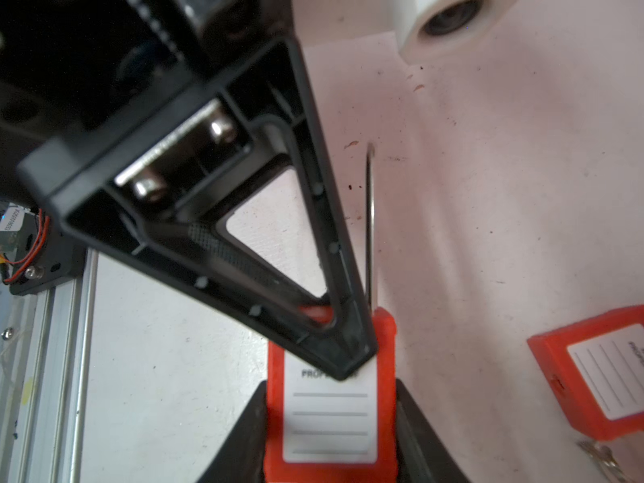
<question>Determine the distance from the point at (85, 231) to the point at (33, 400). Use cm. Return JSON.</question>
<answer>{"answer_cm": 25.4}</answer>
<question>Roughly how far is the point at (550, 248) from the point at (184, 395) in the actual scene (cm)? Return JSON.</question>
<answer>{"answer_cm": 23.5}</answer>
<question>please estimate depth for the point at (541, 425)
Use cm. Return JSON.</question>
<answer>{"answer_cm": 12.6}</answer>
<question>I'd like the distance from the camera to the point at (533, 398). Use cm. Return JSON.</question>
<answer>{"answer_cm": 12.9}</answer>
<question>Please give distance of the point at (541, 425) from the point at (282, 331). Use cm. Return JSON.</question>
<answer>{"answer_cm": 13.7}</answer>
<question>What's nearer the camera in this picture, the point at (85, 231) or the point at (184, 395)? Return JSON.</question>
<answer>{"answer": "point at (85, 231)"}</answer>
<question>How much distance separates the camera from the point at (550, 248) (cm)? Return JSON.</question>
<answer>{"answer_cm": 14.6}</answer>
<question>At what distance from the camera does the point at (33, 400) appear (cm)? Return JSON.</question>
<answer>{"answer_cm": 21.0}</answer>
